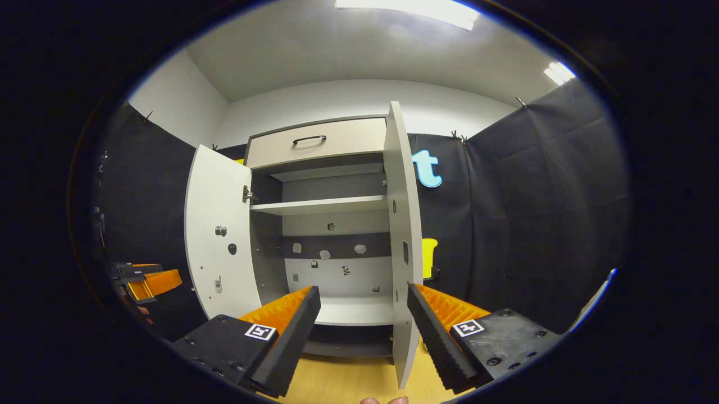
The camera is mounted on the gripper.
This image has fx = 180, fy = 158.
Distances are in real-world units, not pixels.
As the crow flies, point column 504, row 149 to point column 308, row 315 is 1261 millimetres.
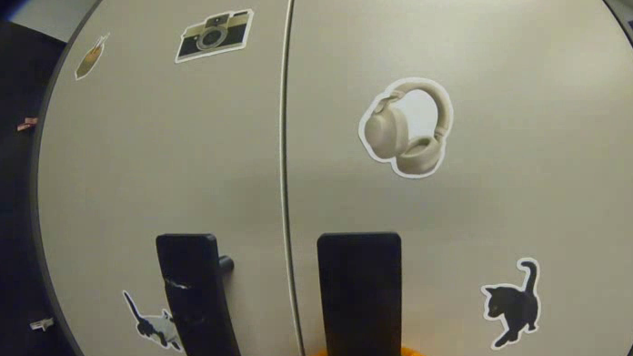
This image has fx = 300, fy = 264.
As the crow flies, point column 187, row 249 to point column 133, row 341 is 138 millimetres.
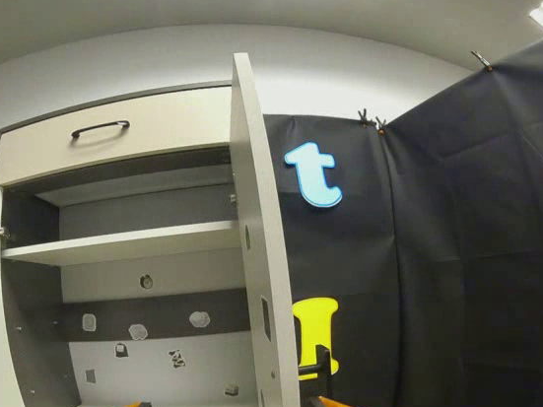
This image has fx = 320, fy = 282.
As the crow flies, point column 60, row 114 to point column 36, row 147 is 91 millimetres.
